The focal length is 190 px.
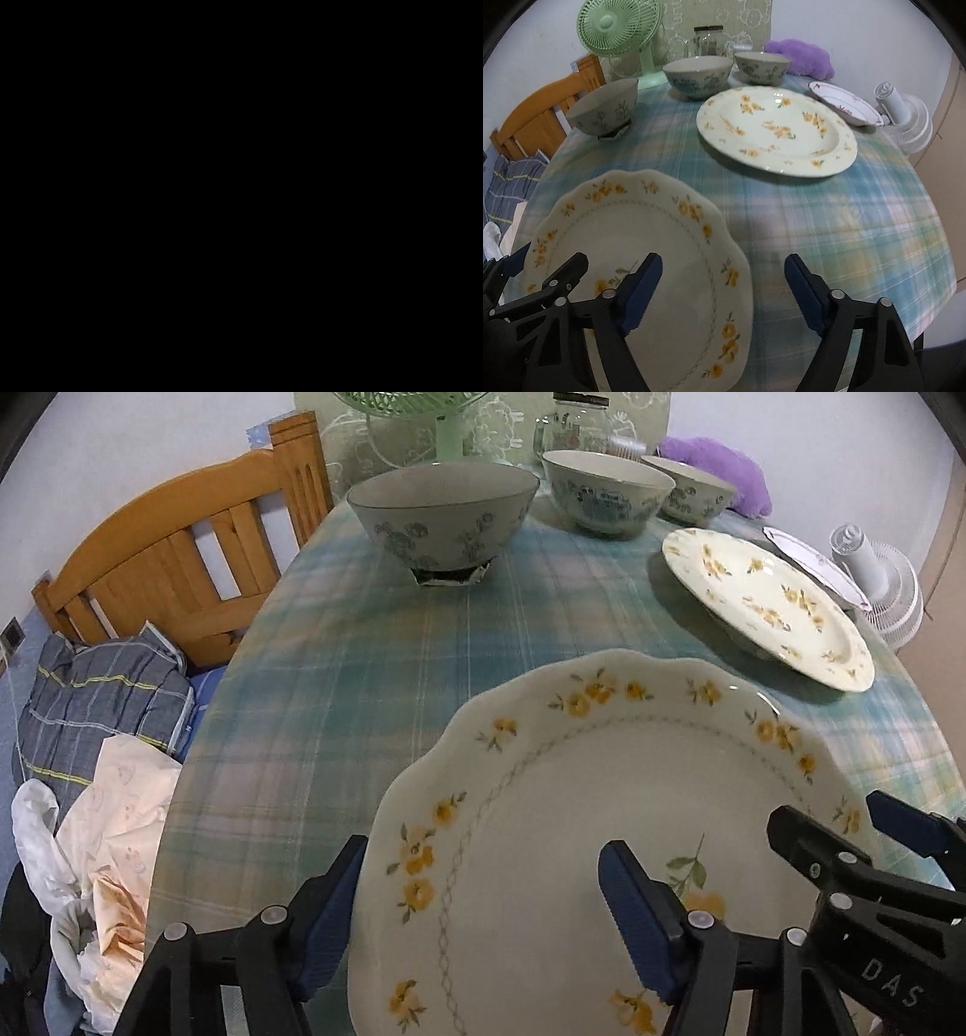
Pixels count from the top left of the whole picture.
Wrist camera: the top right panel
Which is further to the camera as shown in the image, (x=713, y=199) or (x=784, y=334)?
(x=713, y=199)

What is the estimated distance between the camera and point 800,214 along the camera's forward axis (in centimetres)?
16.6

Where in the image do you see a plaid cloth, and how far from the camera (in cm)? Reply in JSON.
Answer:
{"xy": [830, 217], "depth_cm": 16.4}

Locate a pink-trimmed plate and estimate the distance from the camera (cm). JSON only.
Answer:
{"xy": [845, 102], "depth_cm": 31.3}

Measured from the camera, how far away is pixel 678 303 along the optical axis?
11.7 cm

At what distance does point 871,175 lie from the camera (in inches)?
7.71

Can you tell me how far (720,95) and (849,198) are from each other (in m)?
0.223

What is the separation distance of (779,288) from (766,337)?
0.040m

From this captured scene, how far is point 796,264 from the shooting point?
94 millimetres

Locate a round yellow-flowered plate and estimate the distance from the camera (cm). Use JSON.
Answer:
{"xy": [777, 129], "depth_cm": 23.1}

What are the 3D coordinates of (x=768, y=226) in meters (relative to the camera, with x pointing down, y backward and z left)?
(0.018, -0.160, -0.040)

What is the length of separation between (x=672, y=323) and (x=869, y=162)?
12.39 inches

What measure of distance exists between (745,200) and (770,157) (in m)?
0.046

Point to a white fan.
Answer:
(902, 117)

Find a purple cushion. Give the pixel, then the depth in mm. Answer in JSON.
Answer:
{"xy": [803, 59], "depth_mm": 370}

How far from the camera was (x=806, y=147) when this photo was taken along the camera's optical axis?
20.9 centimetres

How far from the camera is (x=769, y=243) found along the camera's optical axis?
0.151 meters

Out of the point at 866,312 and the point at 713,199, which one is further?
the point at 713,199

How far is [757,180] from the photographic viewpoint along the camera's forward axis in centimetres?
18.8

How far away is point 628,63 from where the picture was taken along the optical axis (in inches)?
16.33

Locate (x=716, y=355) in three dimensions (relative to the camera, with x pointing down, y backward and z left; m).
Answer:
(0.089, -0.084, 0.004)

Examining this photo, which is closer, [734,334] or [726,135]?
[734,334]
